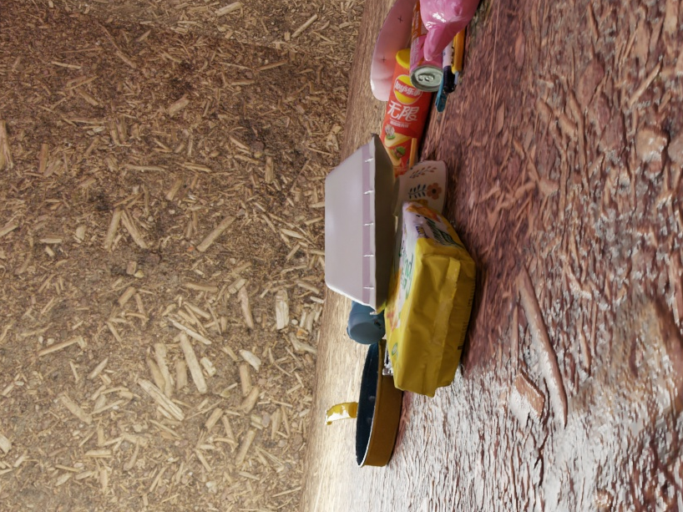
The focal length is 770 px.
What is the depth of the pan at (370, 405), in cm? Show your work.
Edges: (381, 339), (360, 465)
Real size across the view ~ 20.7 cm
Apparent size = sqrt((381 - 360)**2 + (465 - 339)**2) = 128 px
Depth = focal length * real size / apparent size = 770 * 20.7 / 128 = 124.5 cm
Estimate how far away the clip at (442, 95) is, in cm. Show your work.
Edges: (451, 72), (437, 112)
Real size across the view ~ 6.0 cm
Apparent size = sqrt((451 - 437)**2 + (112 - 72)**2) = 42 px
Depth = focal length * real size / apparent size = 770 * 6.0 / 42 = 110.0 cm
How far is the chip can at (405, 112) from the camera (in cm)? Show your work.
Edges: (409, 49), (397, 175)
Real size across the view ~ 20.7 cm
Apparent size = sqrt((409 - 397)**2 + (175 - 49)**2) = 127 px
Depth = focal length * real size / apparent size = 770 * 20.7 / 127 = 125.5 cm
